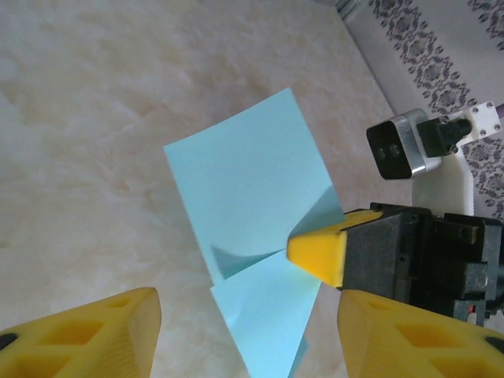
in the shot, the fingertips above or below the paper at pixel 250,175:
below
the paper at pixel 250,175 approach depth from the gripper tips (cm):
12
